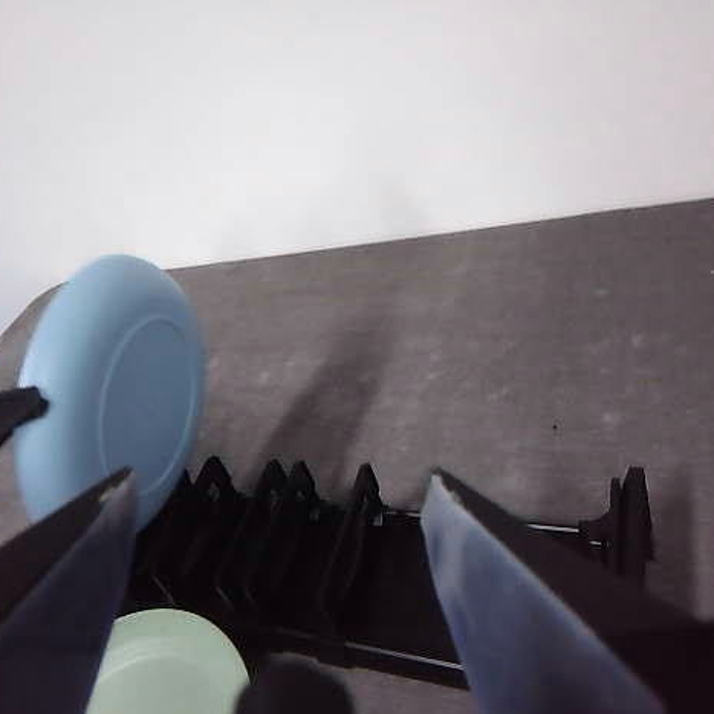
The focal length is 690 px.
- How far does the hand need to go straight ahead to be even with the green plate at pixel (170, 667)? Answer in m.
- That'd be 0.277 m.
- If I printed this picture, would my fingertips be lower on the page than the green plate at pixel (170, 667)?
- No.
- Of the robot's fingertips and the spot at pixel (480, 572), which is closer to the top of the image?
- The robot's fingertips are nearer the top of the image than the spot at pixel (480, 572).
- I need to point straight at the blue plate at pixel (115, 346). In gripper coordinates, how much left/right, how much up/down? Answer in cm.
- To line the gripper up with the blue plate at pixel (115, 346) in its own frame, it should move 10.2 cm left and 7.7 cm down.
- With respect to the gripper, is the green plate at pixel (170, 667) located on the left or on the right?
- Hmm, left.
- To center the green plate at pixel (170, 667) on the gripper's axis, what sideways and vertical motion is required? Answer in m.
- Move the gripper 0.082 m left and 0.330 m down.
